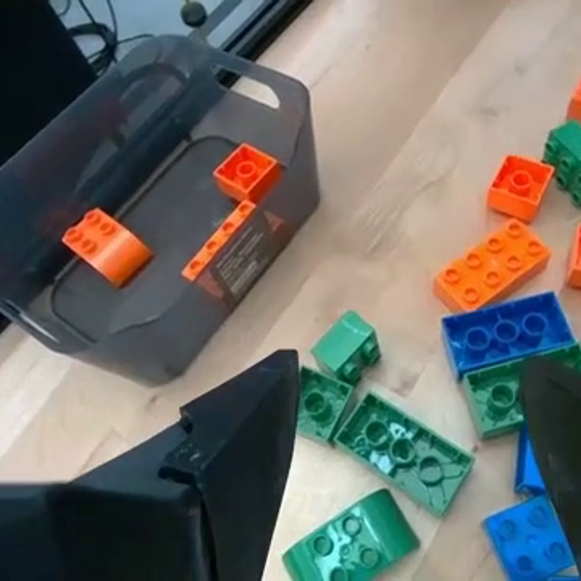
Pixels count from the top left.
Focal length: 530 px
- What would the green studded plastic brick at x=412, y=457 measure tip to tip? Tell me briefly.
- About 0.067m, I think.
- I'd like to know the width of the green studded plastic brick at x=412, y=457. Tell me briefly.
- Close to 0.033m.
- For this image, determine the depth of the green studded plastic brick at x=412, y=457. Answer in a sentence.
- Its depth is about 0.267m.
